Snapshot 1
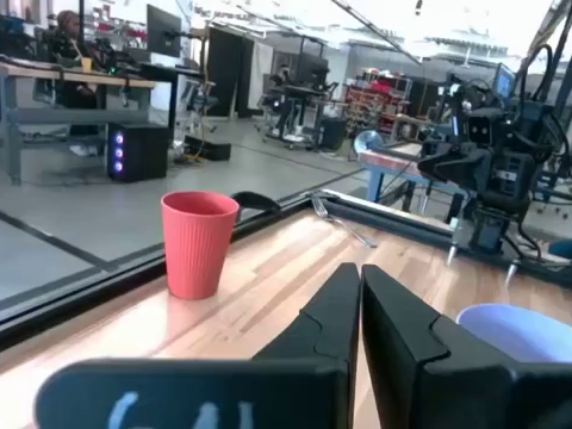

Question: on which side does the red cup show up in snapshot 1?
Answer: Left

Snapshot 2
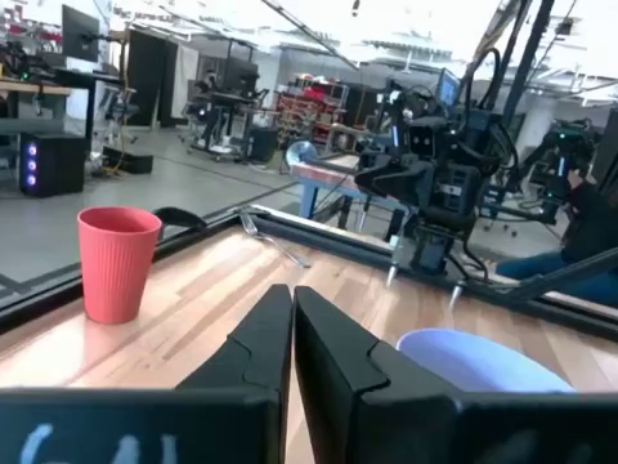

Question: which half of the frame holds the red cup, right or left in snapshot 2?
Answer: Left

